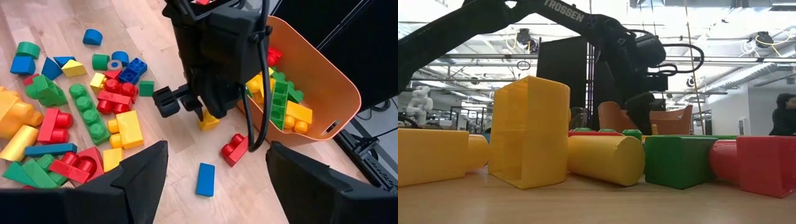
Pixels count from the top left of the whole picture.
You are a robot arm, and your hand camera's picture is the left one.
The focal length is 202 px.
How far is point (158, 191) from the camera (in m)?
0.088
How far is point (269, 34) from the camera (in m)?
0.226
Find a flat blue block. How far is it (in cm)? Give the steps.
Location: (204, 178)
Edges: (204, 196), (206, 163)
Size in the image = √((206 − 204)² + (196 − 163)²) = 33 px
Actual size ≈ 5.9 cm
Depth = focal length × actual size / size in the image = 202 × 5.9 / 33 = 36.1 cm
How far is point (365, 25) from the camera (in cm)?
112.9
